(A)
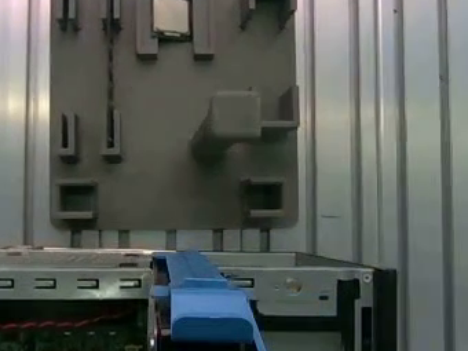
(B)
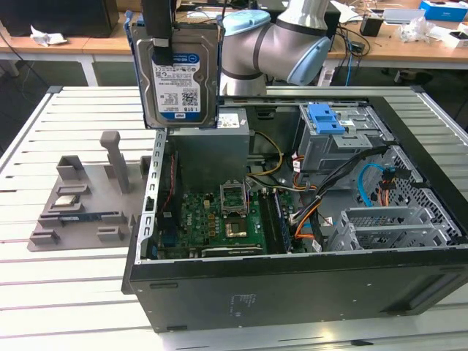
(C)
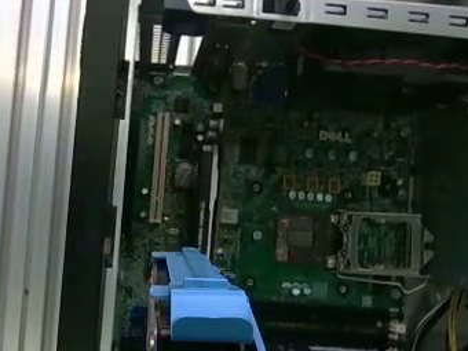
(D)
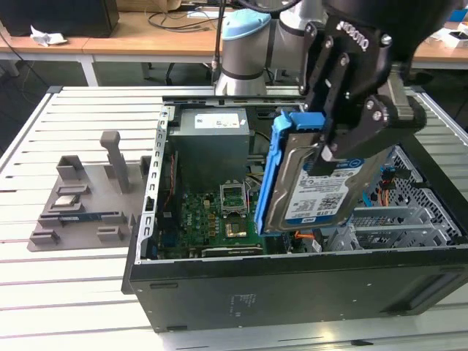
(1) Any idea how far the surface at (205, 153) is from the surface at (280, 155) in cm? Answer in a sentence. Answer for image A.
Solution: I'd say 6.7 cm.
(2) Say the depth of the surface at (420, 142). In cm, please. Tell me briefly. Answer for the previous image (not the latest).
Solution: 46.5 cm, roughly.
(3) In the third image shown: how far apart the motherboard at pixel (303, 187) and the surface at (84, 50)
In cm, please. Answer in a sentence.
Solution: It's about 23.1 cm.
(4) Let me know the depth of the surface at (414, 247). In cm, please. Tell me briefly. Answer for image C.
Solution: Roughly 43.4 cm.
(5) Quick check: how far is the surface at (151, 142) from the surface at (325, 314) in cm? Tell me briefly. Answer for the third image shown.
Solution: Just about 19.1 cm.
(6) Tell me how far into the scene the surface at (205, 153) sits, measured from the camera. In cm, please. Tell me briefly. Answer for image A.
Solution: Around 44.3 cm.
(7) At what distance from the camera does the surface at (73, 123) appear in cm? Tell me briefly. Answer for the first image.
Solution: 42.4 cm or so.
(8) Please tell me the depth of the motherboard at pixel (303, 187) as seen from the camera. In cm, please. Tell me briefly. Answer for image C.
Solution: Estimated at 44.6 cm.
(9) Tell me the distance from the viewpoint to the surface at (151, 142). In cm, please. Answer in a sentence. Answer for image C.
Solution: I'd say 42.7 cm.
